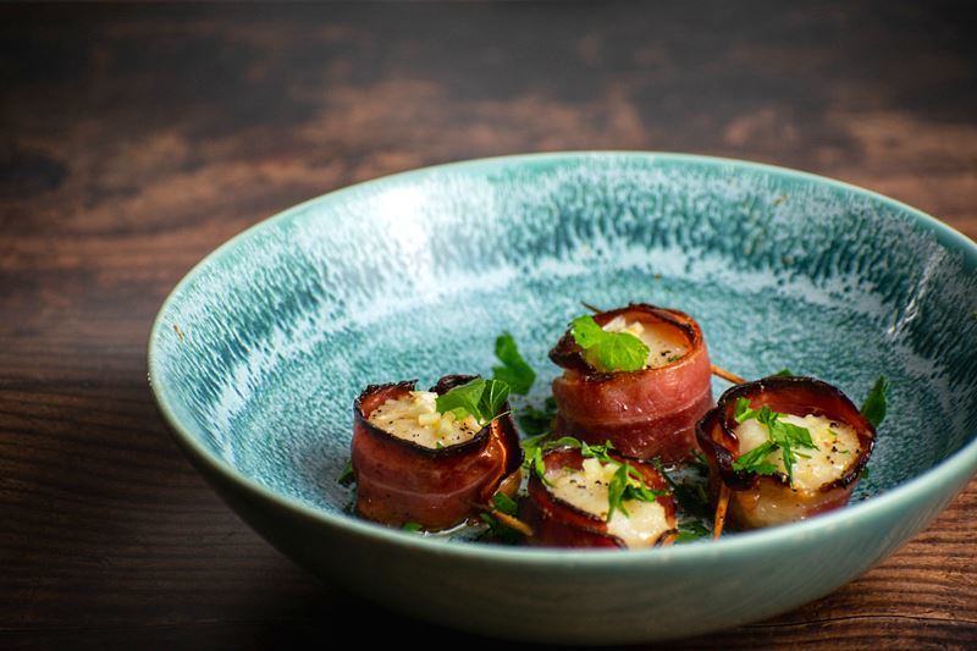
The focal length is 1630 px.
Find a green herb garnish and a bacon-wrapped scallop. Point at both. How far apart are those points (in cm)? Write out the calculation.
Green herb garnish: at (773, 442), depth ≈ 39.9 cm
Bacon-wrapped scallop: at (784, 450), depth ≈ 39.4 cm
Difference across the image ≈ 0.2 cm
Depth difference = 39.9 - 39.4 = 0.5 cm
Total distance = √(difference across the image² + depth difference²) = √(0.2² + 0.5²) = 0.5 cm
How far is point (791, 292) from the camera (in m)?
0.507
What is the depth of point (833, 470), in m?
0.399
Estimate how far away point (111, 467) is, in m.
0.466
